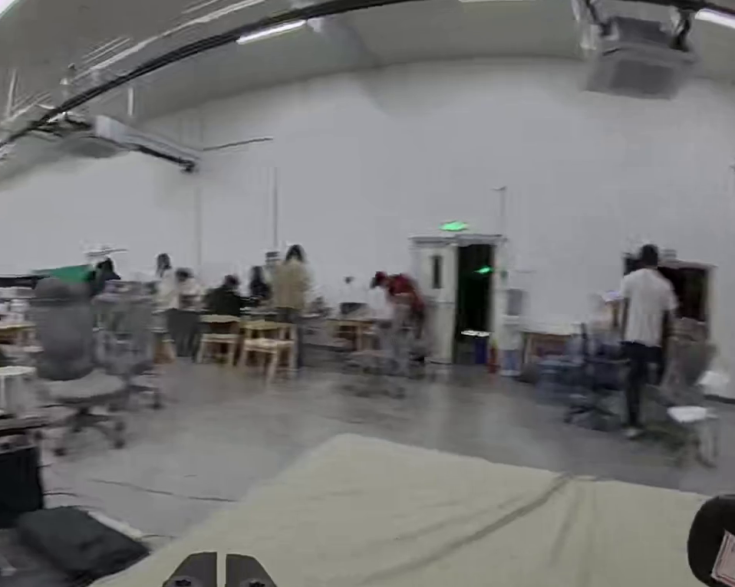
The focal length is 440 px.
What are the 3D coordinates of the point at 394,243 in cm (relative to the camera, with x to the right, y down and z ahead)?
(48.3, -85.5, 755.0)

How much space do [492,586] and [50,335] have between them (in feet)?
9.458

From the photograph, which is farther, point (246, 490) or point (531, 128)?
point (531, 128)

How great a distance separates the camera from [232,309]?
18.510 ft

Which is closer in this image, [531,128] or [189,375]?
[189,375]

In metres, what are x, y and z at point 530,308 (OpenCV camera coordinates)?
(2.627, 0.162, 6.852)

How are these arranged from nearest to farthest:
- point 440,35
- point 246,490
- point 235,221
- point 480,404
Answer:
point 246,490 → point 480,404 → point 440,35 → point 235,221

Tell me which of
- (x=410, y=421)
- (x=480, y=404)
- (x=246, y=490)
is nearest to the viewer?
(x=246, y=490)

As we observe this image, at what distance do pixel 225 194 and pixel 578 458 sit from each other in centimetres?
776.5

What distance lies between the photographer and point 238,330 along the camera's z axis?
5.628 meters

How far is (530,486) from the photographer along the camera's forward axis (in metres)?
1.256

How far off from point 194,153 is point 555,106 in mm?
7085

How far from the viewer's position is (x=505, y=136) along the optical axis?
703.9cm

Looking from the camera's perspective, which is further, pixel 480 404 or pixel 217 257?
pixel 217 257

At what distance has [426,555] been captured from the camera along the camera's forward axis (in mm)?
837

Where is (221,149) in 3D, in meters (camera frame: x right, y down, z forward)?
(-2.873, -3.125, 8.582)

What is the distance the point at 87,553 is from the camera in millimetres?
601

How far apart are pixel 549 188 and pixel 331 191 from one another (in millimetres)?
3759

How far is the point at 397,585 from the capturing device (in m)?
0.715

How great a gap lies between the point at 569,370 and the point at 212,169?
7.505 meters

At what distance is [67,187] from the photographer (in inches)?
287.70

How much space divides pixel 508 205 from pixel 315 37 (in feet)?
13.407

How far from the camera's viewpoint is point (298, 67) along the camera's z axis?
7.629 metres
